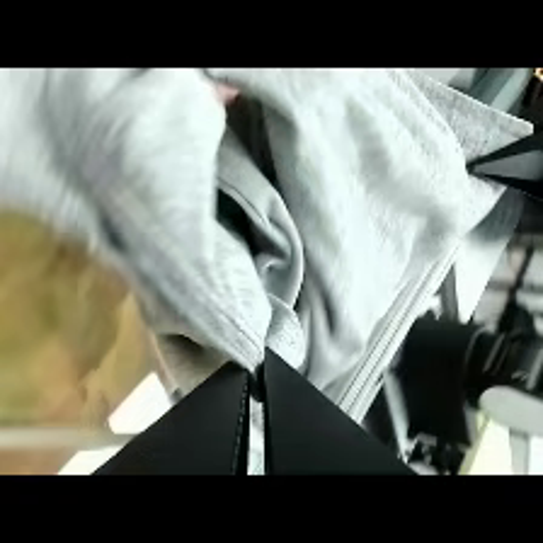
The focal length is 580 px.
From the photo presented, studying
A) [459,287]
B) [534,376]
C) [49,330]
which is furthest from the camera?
[459,287]

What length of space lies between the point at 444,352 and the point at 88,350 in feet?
1.31

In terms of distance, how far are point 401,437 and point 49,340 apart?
46.9 cm

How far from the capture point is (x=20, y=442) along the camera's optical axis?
315mm

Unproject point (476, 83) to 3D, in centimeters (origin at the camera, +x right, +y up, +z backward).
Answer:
(29.1, 25.8, -76.0)

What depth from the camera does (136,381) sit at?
370 millimetres

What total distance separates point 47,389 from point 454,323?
17.90 inches

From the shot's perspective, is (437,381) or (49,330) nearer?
(49,330)

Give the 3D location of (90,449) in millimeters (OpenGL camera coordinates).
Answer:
(-97, -101, -348)

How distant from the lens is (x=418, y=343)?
0.63 meters

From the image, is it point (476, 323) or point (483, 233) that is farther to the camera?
point (483, 233)

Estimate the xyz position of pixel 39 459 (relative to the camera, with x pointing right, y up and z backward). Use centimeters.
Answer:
(-11.9, -9.9, -32.4)

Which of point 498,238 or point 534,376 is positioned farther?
point 498,238

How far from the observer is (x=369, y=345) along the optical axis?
0.63 m

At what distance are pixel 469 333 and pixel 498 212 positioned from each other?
391mm

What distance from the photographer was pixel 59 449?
1.088ft

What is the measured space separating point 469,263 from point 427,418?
271 millimetres

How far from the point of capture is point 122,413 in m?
0.36

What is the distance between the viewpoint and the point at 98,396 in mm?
348

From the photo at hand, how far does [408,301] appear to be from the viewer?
0.67 meters

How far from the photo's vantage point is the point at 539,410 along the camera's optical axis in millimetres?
556

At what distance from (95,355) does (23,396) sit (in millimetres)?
47

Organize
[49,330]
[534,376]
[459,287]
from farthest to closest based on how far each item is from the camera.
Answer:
[459,287]
[534,376]
[49,330]
